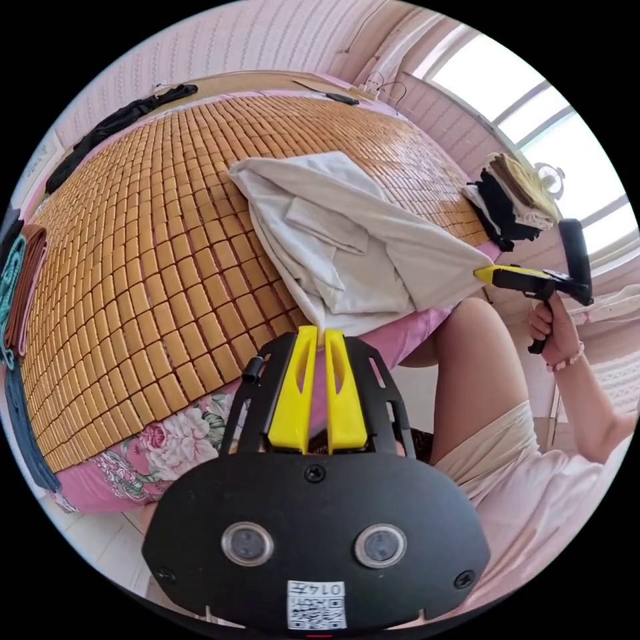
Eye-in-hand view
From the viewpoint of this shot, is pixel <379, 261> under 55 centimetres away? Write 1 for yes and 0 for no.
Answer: 1
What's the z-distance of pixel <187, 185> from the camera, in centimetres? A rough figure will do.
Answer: Estimated at 22 centimetres.
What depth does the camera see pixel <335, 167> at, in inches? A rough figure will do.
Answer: Roughly 11 inches from the viewpoint.
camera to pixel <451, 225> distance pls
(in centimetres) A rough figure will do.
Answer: Roughly 45 centimetres.
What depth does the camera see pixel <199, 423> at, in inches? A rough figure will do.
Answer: Looks like 7 inches.
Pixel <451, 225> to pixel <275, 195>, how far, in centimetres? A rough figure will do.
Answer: 52 centimetres or so.
